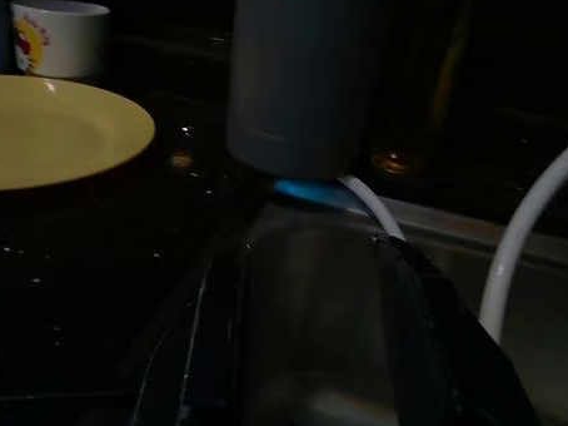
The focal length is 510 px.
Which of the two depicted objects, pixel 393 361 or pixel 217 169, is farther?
pixel 217 169

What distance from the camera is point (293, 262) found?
0.371 meters

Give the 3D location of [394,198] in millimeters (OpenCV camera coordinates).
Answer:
(85, -12, 393)

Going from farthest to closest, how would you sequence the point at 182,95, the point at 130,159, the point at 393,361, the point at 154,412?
the point at 182,95 > the point at 130,159 > the point at 393,361 > the point at 154,412

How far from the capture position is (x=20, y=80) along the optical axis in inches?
16.87

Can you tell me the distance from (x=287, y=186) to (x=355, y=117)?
7.5cm

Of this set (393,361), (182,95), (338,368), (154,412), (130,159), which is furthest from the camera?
(182,95)

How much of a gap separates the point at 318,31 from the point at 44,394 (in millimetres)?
263

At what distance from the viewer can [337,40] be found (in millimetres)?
334

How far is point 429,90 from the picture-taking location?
383mm

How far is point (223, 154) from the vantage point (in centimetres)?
40.0

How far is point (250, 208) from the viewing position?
1.190 feet

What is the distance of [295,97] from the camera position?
35.4 cm

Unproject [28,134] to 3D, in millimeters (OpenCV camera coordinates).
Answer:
(-194, -59, 374)

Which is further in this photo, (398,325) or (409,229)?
(409,229)

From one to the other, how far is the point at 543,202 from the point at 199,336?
24.3cm

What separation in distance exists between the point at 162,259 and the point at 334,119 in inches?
6.62

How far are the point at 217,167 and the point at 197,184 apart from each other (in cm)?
3.6

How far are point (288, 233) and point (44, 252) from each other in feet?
0.550

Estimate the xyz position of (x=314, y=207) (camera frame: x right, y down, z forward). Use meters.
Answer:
(0.024, -0.005, 0.396)

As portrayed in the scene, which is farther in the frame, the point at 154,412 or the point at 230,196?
the point at 230,196

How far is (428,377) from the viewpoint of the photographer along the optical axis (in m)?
0.075

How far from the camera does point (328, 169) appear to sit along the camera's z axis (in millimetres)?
387
